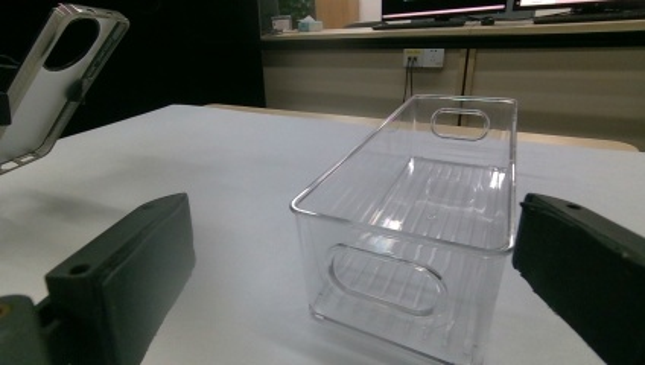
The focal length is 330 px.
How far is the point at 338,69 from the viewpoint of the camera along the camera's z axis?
1.649 meters

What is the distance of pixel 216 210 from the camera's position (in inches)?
12.19

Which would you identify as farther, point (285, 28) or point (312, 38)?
point (285, 28)

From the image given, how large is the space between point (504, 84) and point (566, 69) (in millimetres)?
212

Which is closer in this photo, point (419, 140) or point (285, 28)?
point (419, 140)

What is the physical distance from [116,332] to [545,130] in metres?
1.660

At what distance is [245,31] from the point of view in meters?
1.404

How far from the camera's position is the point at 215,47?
1482mm

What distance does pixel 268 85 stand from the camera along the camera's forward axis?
1.887 meters

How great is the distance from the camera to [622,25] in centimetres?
90.1

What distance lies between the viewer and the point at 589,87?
1246 mm

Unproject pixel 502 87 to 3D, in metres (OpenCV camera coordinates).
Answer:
(0.758, -0.394, 1.377)

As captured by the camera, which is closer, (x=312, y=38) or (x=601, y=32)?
(x=601, y=32)

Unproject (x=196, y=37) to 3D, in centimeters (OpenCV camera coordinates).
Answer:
(-54.7, -63.3, 144.3)

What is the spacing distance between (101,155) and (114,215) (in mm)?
203

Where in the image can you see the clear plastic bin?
(419, 228)

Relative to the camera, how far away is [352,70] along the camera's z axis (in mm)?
1622

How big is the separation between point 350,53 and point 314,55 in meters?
0.199
